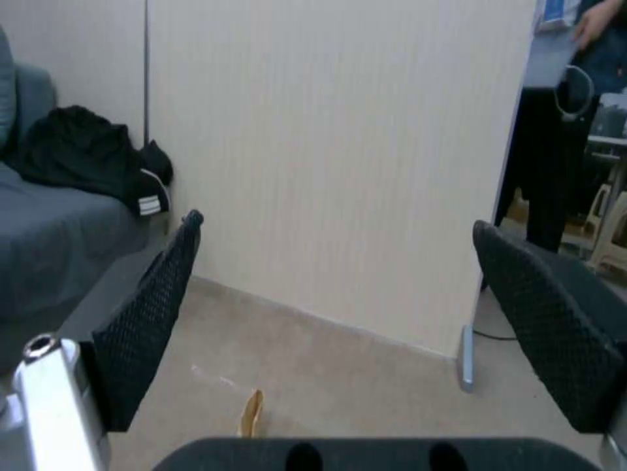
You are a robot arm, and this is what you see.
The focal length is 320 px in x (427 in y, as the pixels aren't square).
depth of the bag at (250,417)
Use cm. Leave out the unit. 71.2
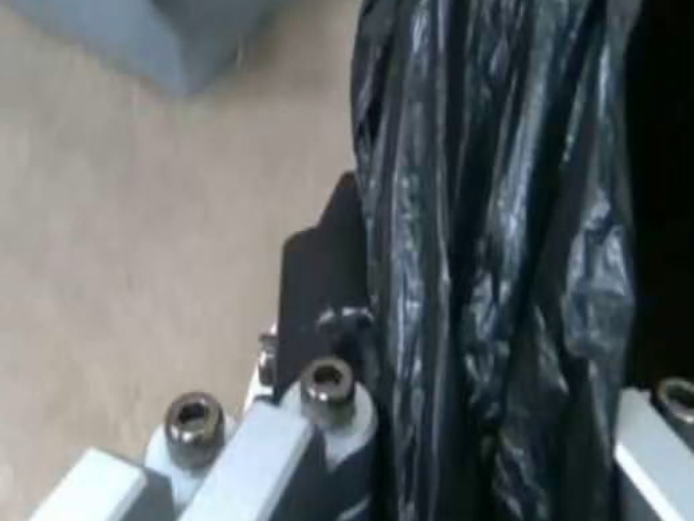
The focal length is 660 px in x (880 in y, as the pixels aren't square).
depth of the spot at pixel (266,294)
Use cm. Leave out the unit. 57.1
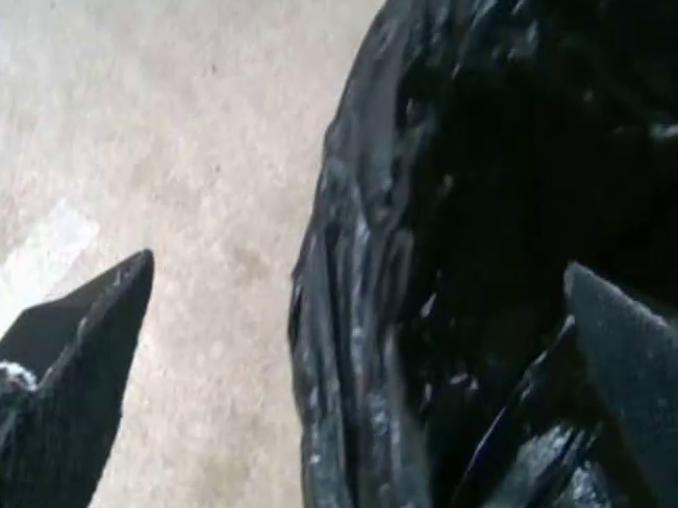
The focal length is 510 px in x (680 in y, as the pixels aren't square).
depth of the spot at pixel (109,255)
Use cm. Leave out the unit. 38.5
